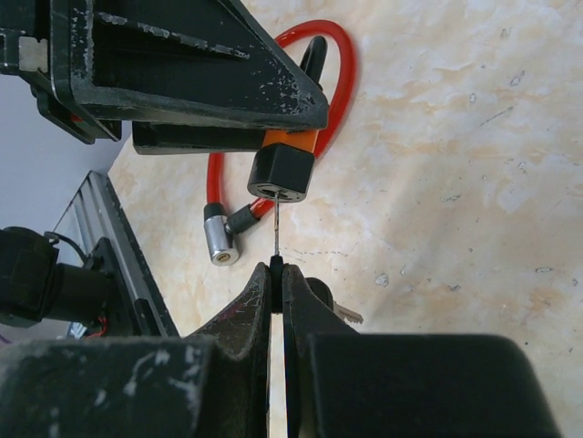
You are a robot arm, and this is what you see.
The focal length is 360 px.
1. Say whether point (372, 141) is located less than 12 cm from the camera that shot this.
Nope.
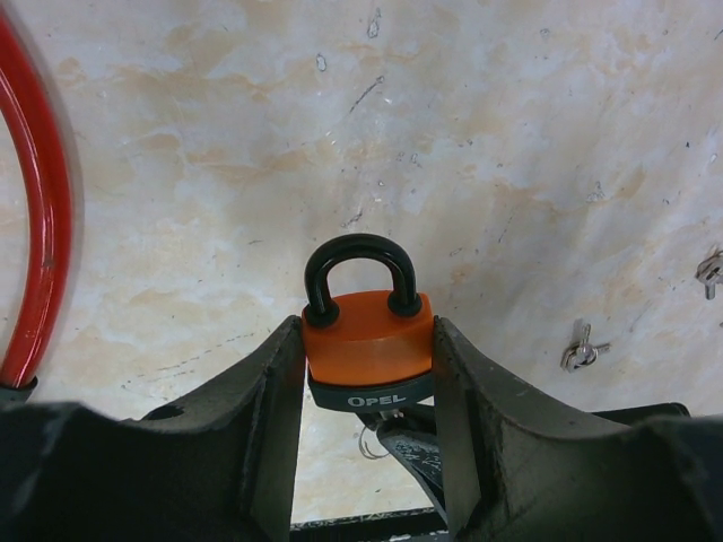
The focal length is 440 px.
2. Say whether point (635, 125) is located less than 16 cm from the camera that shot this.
Nope.
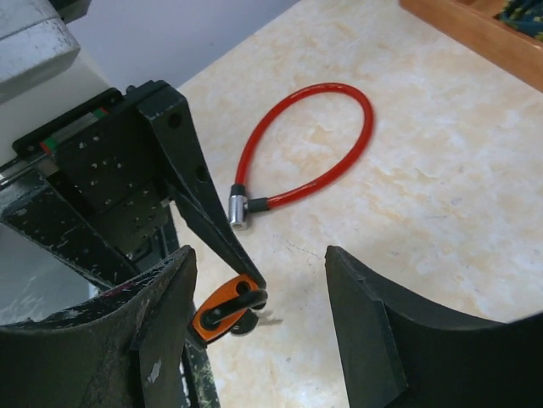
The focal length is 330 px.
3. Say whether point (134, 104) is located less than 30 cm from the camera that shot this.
Yep.
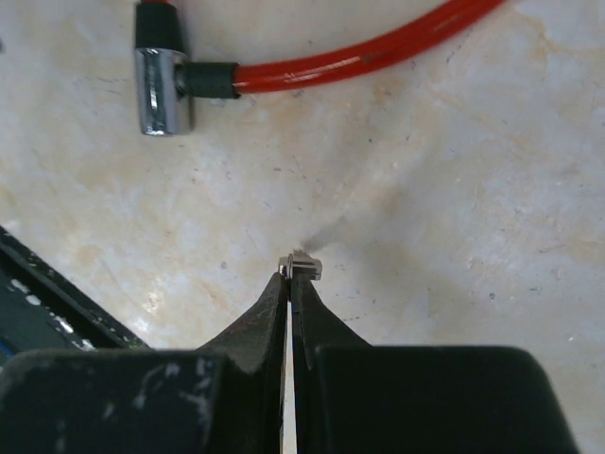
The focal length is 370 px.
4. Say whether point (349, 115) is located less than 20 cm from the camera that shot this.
Yep.
